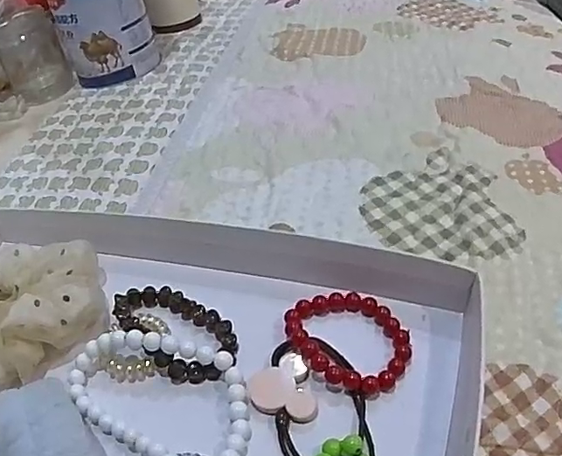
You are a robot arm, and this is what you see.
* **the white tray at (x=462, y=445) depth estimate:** 20.8cm.
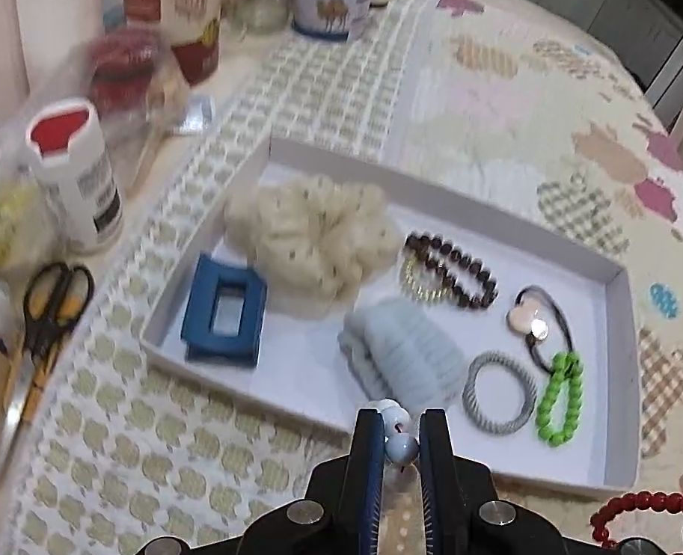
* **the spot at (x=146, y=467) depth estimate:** 24.3cm.
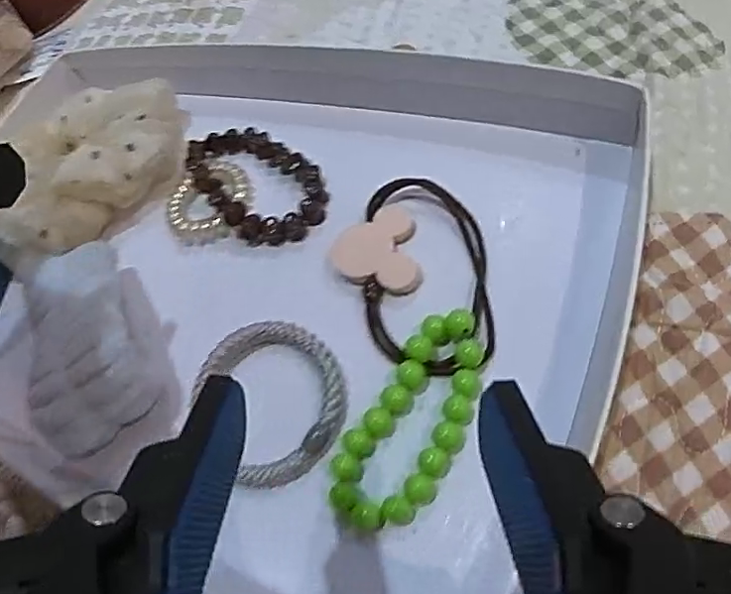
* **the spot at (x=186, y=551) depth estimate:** 8.2cm.
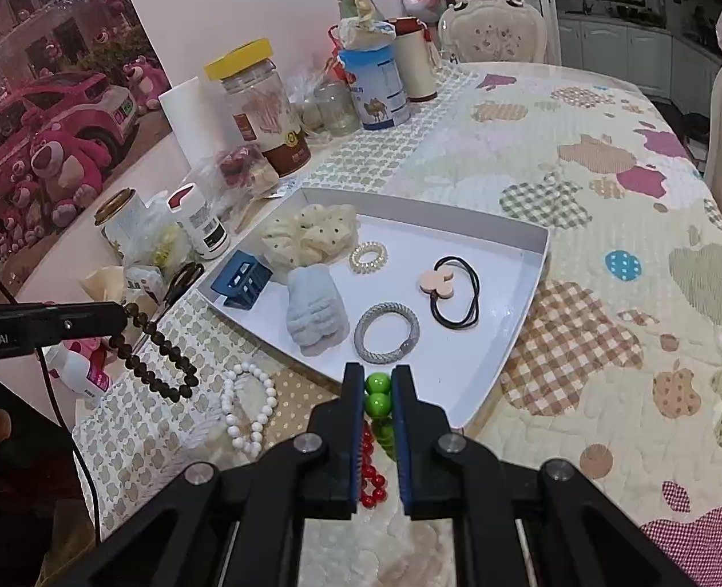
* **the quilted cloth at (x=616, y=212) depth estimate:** 31.7cm.
